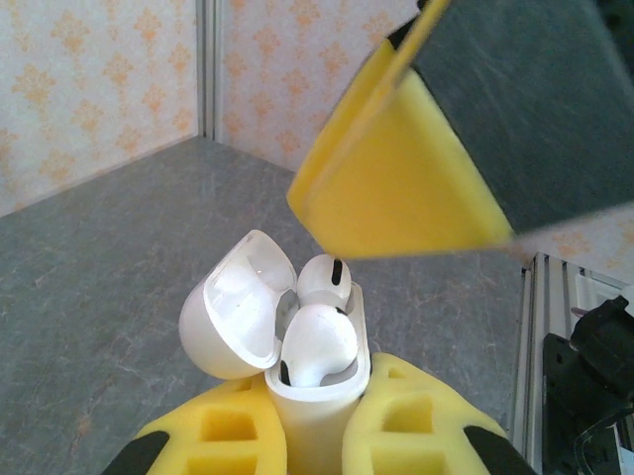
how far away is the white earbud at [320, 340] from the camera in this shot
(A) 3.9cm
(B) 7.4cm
B

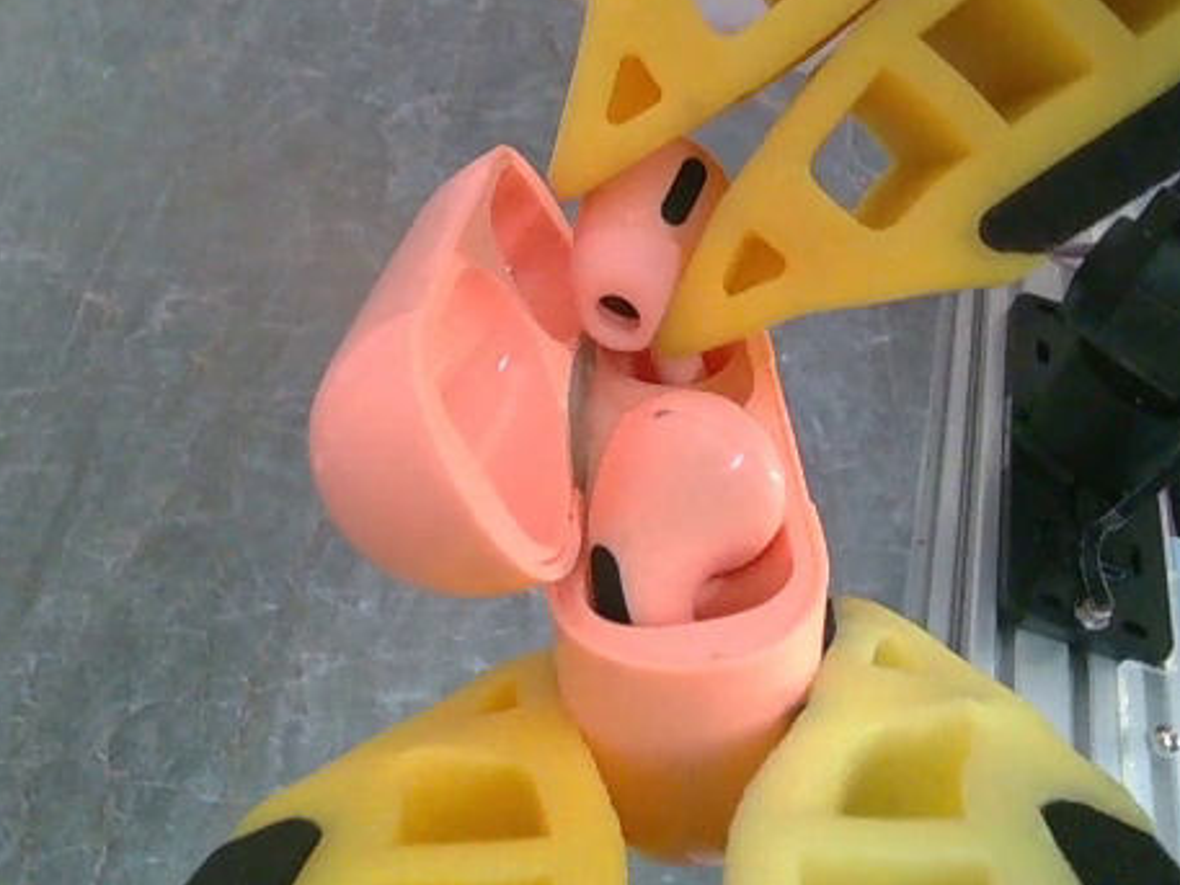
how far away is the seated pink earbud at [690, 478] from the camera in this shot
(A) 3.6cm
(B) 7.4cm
B

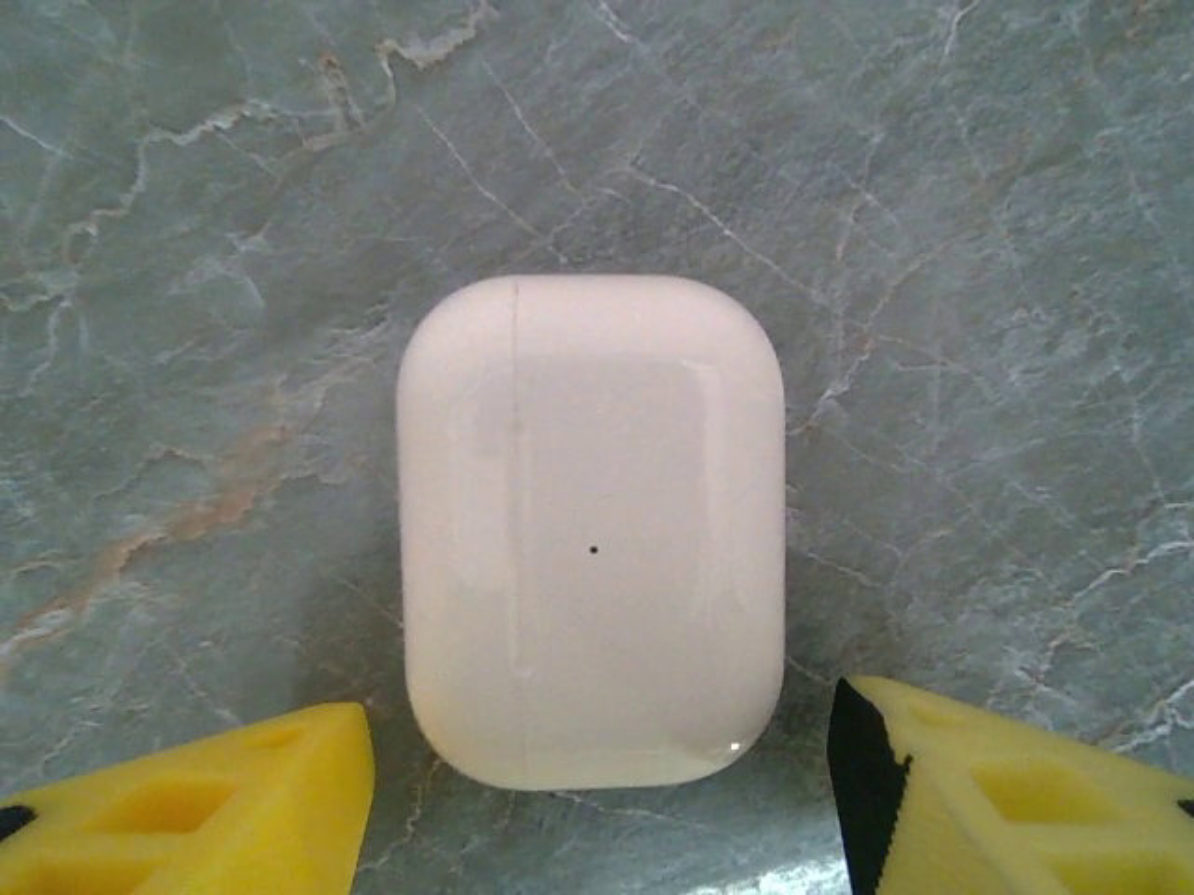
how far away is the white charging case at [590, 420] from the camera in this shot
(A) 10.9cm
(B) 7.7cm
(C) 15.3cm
B

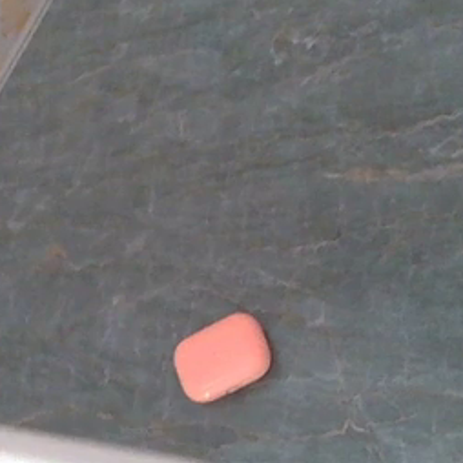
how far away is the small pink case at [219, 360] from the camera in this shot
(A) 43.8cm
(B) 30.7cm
A

